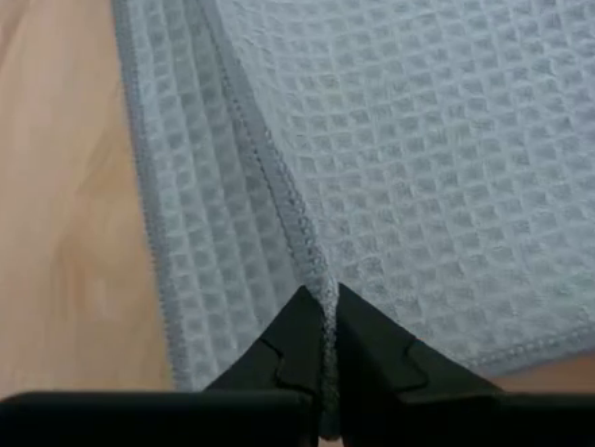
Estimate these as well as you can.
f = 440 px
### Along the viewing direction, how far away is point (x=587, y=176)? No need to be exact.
135 mm

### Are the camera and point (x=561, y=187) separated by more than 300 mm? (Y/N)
N

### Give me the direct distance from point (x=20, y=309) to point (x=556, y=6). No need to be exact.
200 mm

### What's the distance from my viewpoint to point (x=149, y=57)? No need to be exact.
149 mm

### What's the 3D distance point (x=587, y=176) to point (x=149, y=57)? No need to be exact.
146 mm

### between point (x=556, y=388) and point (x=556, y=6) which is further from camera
point (x=556, y=6)

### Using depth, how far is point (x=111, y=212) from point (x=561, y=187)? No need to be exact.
141 mm

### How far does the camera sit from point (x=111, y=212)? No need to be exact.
141 mm

